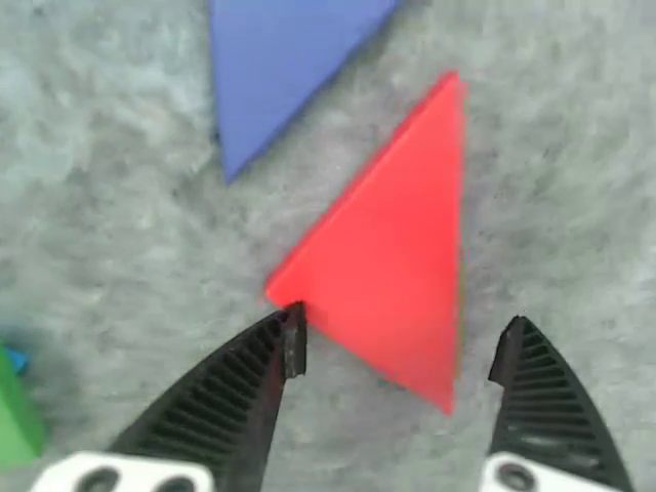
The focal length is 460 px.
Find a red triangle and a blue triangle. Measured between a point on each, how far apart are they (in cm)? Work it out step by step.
Red triangle: pixel (372, 272), depth ~ 11.6 cm
Blue triangle: pixel (277, 50), depth ~ 8.8 cm
Difference in the image plane ~ 4.8 cm
Depth difference = 11.6 - 8.8 = 2.8 cm
Total distance = sqrt(difference in the image plane**2 + depth difference**2) = sqrt(4.8**2 + 2.8**2) = 5.6 cm
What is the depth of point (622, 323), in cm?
14.2
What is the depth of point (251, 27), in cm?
8.6
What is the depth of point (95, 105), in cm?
9.7
